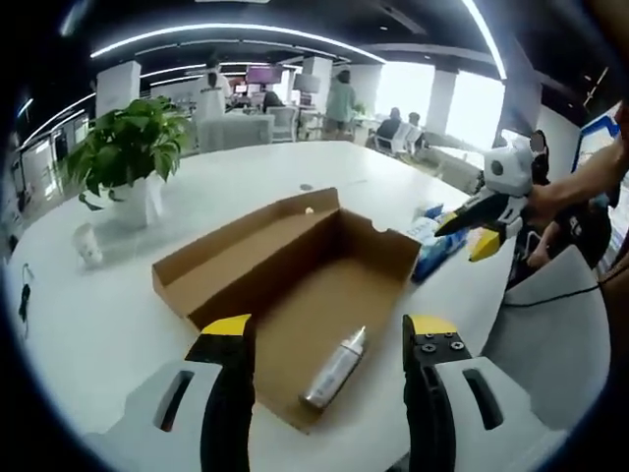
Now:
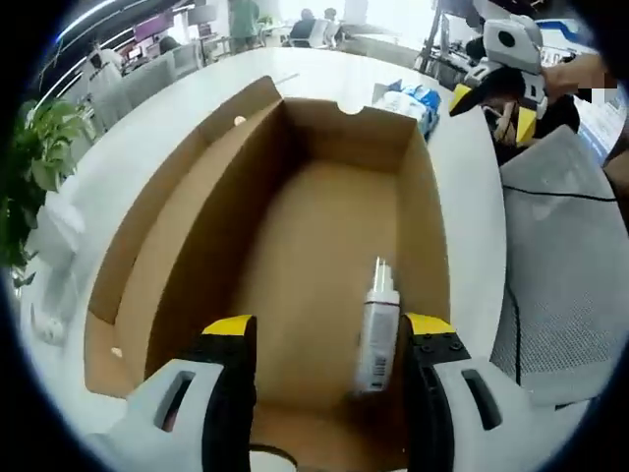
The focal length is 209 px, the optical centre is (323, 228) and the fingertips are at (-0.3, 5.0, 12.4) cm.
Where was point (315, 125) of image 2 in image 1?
[355, 233]
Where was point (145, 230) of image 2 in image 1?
[211, 254]
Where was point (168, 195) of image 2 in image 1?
[238, 240]
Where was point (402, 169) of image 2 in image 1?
[404, 278]
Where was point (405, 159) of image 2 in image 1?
[408, 272]
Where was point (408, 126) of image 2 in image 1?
[415, 249]
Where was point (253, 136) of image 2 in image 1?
[312, 229]
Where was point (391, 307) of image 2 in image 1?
[354, 355]
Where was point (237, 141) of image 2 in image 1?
[300, 227]
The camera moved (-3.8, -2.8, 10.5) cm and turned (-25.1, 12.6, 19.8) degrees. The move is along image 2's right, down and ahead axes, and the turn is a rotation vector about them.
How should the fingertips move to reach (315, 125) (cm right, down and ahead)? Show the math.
Match in image 1: (355, 233)
Lens distortion: small
Without the rotation = (355, 233) rotated by (25.1, -12.6, -19.8) degrees = (293, 134)
Shift in x = 293 - 315 = -22 px
Pixels from centre = 293 - 323 = -30 px
Depth = (focal length × move right - pixels from centre × move ahead) / shift = (209 × (-3.8) - (-30) × 10.5) / (-22) = (-794.2 - (-315)) / (-22) = -479.2 / (-22) = 21.8 cm
Right of the camera ≈ -0.9 cm
Down from the camera ≈ -11.7 cm
Offset = (right, down, depth) - fingertips = (-0.9, -11.7, 21.8) - (-0.3, 5.0, 12.4) = (-0.6, -16.7, 9.4) cm
Would closing now pinch that exact spot? no
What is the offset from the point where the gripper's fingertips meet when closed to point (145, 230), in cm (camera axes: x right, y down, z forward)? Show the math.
Match in image 1: (211, 254)
Lens distortion: too large to triangulate
Estimated depth ≈ 18.2 cm
Right of the camera ≈ -21.3 cm
Down from the camera ≈ 0.3 cm
Offset = (right, down, depth) - fingertips = (-21.3, 0.3, 18.2) - (-0.3, 5.0, 12.4) = (-21.0, -4.7, 5.8) cm
Would closing now pinch that exact spot? no
